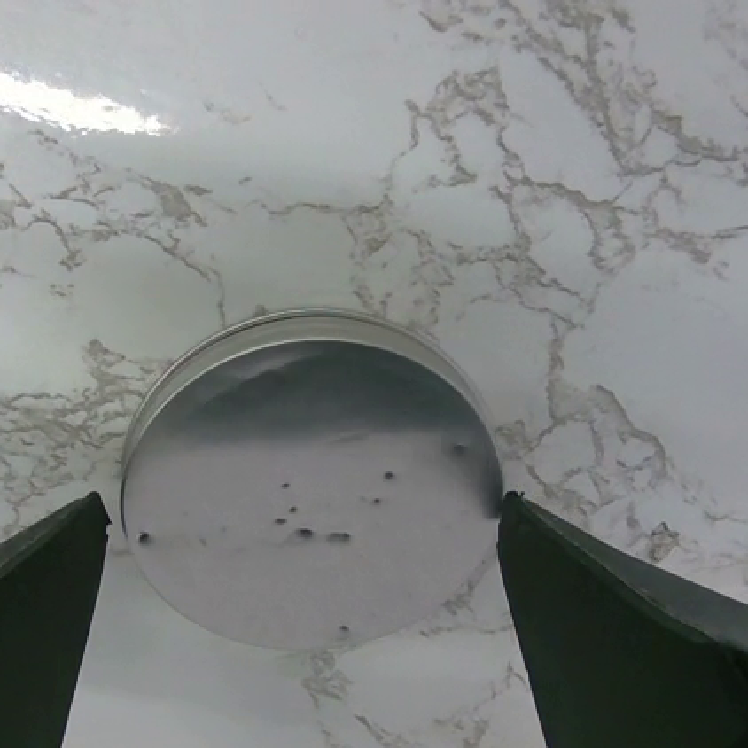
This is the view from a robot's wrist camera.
How wide must the gripper open to fit around the round metal lid, in cm? Number only.
7.9

Let me know the depth of the round metal lid. I need it in cm. Number only.
14.4

